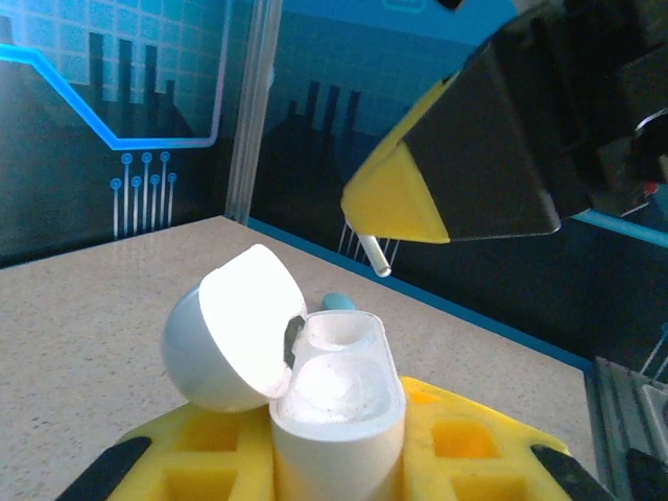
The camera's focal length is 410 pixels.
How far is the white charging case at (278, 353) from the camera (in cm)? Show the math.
Actual span ≈ 4.2 cm
Edges: (206, 275), (394, 479)
Apparent span = √((394 - 206)² + (479 - 275)²) = 277 px
Distance from the camera = focal length · actual span / apparent span = 410 · 4.2 / 277 = 6.2 cm
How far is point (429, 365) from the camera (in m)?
0.523
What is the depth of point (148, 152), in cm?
67.0
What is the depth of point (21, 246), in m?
0.547
